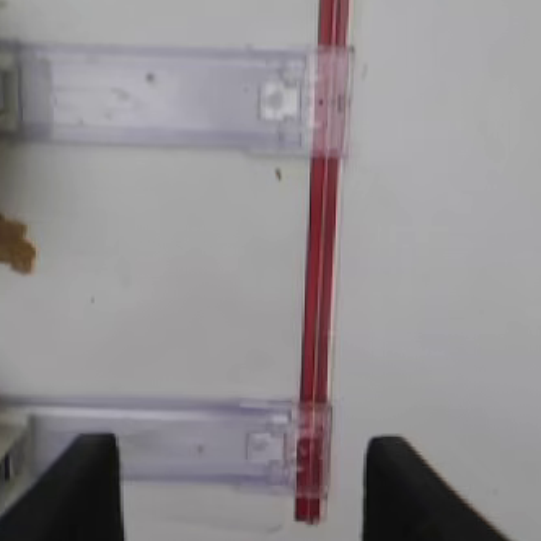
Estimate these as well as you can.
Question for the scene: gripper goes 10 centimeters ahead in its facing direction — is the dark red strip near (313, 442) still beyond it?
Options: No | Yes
Yes

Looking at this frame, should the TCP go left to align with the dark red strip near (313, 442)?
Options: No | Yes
No

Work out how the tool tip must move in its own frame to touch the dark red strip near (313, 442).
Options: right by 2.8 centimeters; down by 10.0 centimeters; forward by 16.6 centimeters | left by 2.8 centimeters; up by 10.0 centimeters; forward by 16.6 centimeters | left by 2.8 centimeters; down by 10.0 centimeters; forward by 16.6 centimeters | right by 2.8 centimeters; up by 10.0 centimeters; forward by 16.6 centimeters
right by 2.8 centimeters; down by 10.0 centimeters; forward by 16.6 centimeters

